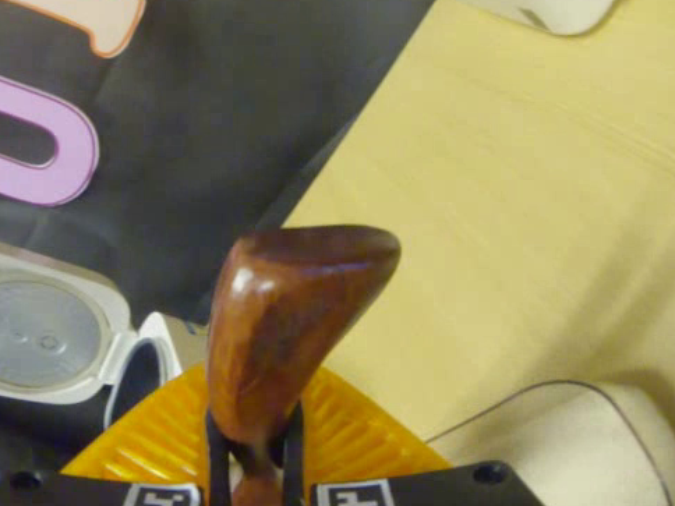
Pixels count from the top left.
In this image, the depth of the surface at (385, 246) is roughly 8 cm.
